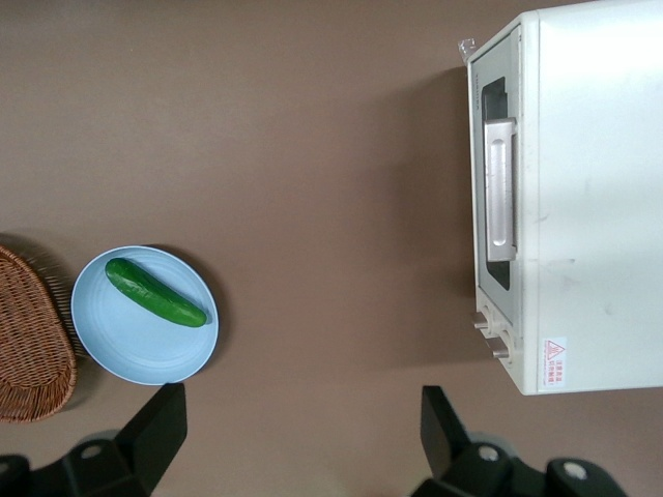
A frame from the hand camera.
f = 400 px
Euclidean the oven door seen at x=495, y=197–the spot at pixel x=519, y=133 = 2.4 in
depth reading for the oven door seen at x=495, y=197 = 14.7 in
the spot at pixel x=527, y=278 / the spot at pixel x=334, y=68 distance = 14.1 in
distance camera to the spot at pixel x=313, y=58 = 20.7 in
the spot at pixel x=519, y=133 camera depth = 13.6 in
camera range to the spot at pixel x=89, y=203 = 22.9 in
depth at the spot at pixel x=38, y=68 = 21.3 in
